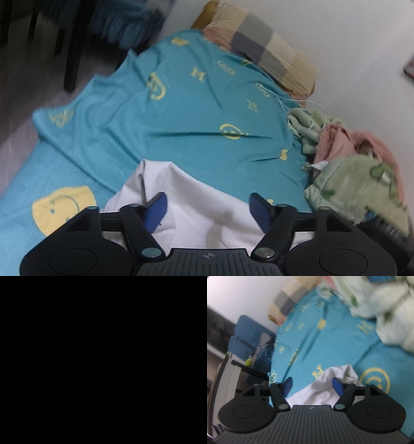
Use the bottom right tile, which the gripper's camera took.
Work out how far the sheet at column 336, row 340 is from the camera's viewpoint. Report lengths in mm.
299 millimetres
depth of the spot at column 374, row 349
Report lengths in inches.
8.0 inches
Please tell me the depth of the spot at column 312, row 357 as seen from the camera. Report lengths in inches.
13.5 inches
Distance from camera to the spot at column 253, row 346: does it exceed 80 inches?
Nope
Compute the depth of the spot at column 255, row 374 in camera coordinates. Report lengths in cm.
82.8 centimetres
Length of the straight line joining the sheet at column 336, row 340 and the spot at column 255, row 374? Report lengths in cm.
85.9 centimetres
